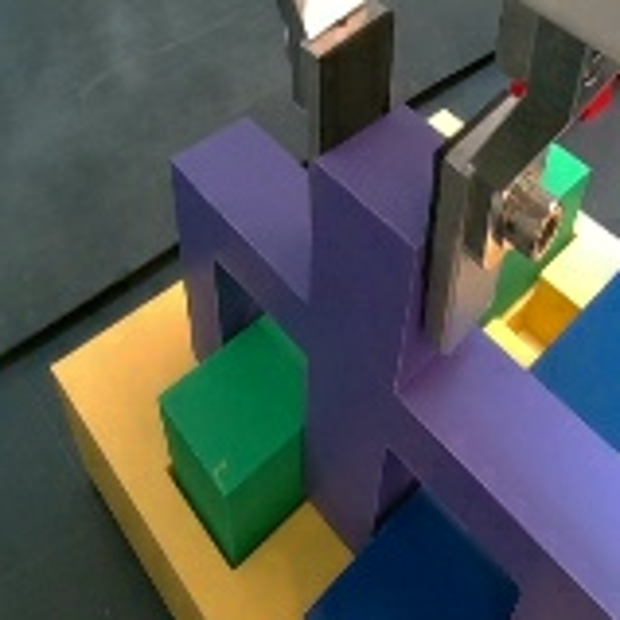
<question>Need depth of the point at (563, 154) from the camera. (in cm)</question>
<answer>27.5 cm</answer>
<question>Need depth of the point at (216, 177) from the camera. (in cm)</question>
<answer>19.0 cm</answer>
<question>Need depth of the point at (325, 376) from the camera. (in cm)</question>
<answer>16.7 cm</answer>
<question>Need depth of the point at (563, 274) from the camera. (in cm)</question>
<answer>27.1 cm</answer>
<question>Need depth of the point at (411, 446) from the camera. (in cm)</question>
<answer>14.8 cm</answer>
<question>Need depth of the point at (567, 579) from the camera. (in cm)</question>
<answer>12.1 cm</answer>
